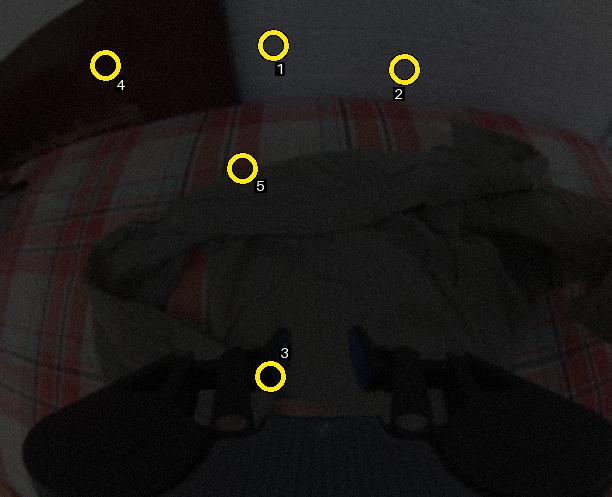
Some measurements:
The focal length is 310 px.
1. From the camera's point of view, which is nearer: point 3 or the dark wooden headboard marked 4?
Point 3.
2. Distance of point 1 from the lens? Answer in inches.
About 13.9 inches.
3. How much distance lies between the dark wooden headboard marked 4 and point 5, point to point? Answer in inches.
About 11.1 inches.
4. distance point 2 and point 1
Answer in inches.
About 7.5 inches.
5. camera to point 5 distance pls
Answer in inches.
About 13.5 inches.
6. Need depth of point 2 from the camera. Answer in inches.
About 15.1 inches.
